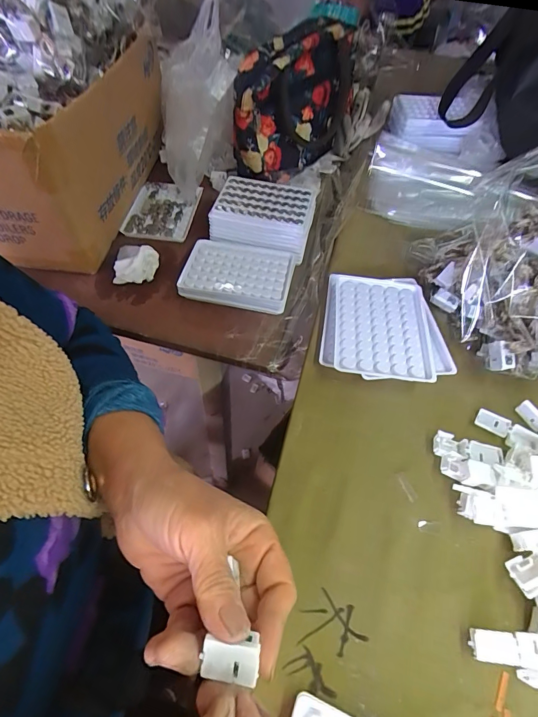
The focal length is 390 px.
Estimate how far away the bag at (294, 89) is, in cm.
57.7
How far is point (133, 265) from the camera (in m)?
0.484
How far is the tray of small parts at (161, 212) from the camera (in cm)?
57.5
